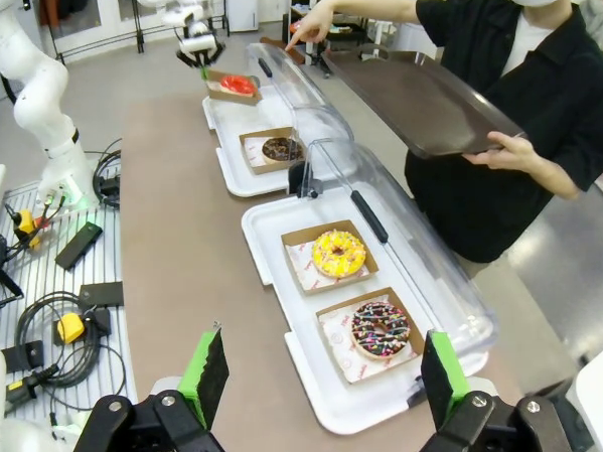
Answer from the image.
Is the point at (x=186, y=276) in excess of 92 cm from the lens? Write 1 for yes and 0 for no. 0
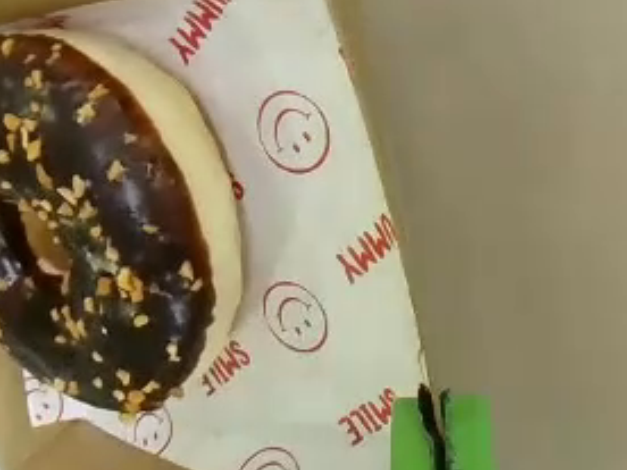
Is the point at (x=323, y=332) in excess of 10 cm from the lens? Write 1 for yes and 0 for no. 1
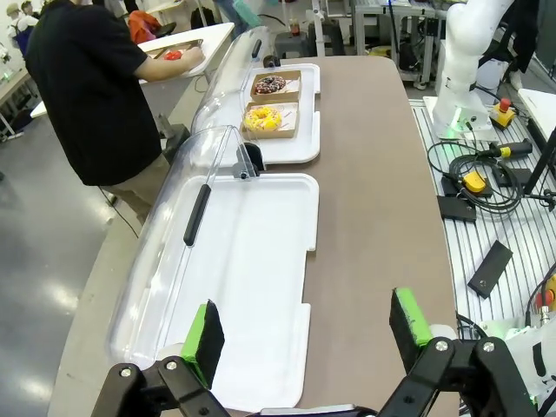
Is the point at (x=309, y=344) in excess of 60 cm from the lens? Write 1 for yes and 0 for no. 0
